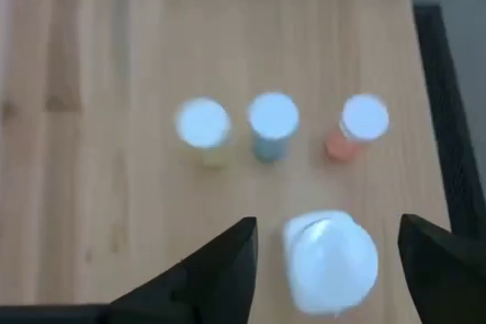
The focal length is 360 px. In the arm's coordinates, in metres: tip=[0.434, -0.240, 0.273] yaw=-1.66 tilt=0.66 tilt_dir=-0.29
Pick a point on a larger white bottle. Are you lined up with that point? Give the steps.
Larger white bottle: pixel (323, 263)
Where the gripper would land if lowered straight down: (302, 245)
Gap right in the image: about 0.009 m
Gap up in the image: about -0.008 m
Image right, in the arm's axes = (cos(yaw), sin(yaw)) = (cos(-1.66), sin(-1.66)) = (-0.089, -0.996)
Image up, in the arm's axes = (-sin(yaw), cos(yaw)) = (0.996, -0.089)
Move = gap right * image right + gap up * image up = 0.009 * (-0.089, -0.996) + (-0.008) * (0.996, -0.089) = (-0.009, -0.008) m
Target = tip + move = (0.434, -0.240) + (-0.009, -0.008) = (0.425, -0.248) m
Length of the move = sqrt((-0.009)^2 + (-0.008)^2) = 0.012 m
Lined up (within 0.02 m)? 0.012 < 0.02, so yes
